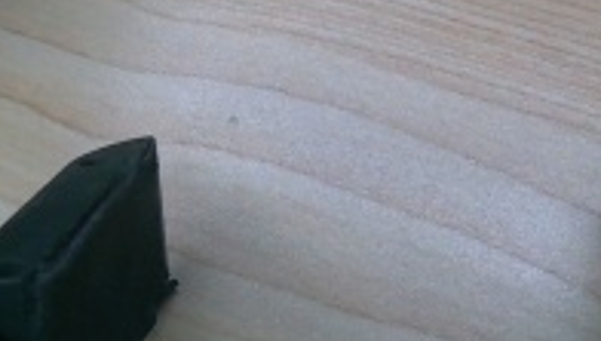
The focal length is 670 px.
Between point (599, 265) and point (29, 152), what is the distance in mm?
96

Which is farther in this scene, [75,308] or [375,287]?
[375,287]

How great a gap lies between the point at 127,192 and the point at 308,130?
0.144 ft

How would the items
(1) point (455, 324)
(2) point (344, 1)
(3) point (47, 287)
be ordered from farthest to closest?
(2) point (344, 1) > (1) point (455, 324) > (3) point (47, 287)

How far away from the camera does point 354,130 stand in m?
0.115

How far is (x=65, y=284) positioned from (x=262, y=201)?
0.048 metres

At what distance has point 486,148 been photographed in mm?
111

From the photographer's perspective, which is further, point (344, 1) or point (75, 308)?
point (344, 1)

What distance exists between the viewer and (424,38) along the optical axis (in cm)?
12.2

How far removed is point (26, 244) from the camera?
65mm

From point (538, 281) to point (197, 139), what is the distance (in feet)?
0.198

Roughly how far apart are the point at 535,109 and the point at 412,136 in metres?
0.022

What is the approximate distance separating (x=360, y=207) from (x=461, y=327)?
2.4 cm

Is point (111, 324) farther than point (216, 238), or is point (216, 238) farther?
point (216, 238)

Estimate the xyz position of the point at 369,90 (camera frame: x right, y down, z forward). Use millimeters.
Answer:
(12, -14, 118)

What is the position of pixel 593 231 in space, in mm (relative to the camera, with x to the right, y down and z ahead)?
(47, 10, 104)

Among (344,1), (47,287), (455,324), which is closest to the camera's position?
(47,287)

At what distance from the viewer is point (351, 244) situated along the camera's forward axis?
0.106 m

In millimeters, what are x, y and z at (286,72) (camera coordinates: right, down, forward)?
(-2, -18, 121)

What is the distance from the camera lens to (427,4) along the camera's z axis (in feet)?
0.411

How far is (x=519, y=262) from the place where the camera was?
0.336 feet

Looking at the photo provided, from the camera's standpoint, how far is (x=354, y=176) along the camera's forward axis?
0.111 m

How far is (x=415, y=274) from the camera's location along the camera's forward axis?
0.338 ft
